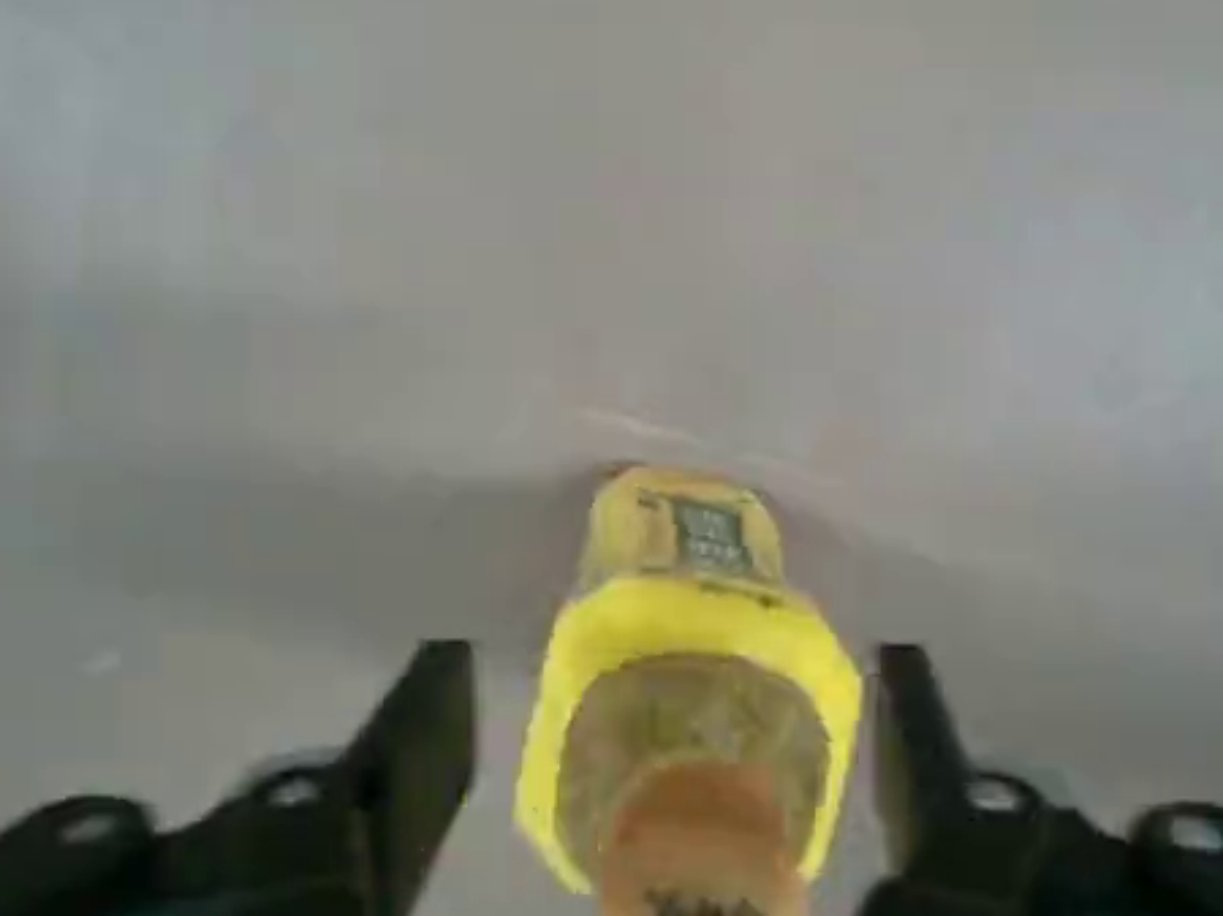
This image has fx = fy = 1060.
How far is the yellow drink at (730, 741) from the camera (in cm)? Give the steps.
Physical size: about 5.5 cm
Endpoints: (533, 698), (852, 769)
Apparent size = sqrt((852 - 533)^2 + (769 - 698)^2) = 327 px
Depth = focal length * physical size / apparent size = 1060 * 5.5 / 327 = 17.8 cm
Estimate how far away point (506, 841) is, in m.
0.36
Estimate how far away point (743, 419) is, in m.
0.36
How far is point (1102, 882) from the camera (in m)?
0.10
